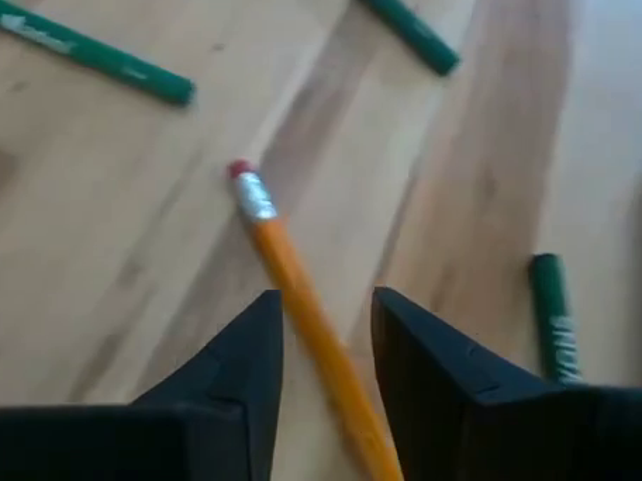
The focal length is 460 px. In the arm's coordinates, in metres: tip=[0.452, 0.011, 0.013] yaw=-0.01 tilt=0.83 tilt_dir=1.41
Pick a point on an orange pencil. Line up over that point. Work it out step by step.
Orange pencil: pixel (362, 424)
Spot straight below the gripper: (314, 321)
Gap right in the image ≈ 0.011 m
Gap up in the image ≈ -0.025 m
Image right, in the arm's axes = (cos(yaw), sin(yaw)) = (cos(-0.01), sin(-0.01)) = (1.000, -0.010)
Image up, in the arm's axes = (-sin(yaw), cos(yaw)) = (0.010, 1.000)
Move = gap right · image right + gap up · image up = 0.011 · (1.000, -0.010) + (-0.025) · (0.010, 1.000) = (0.011, -0.025) m
New position = tip + move = (0.452, 0.011) + (0.011, -0.025) = (0.463, -0.014) m
Length of the move = √(0.011² + (-0.025)²) = 0.027 m
Lined up to begin with (within 0.02 m)? 0.027 ≥ 0.02, so no
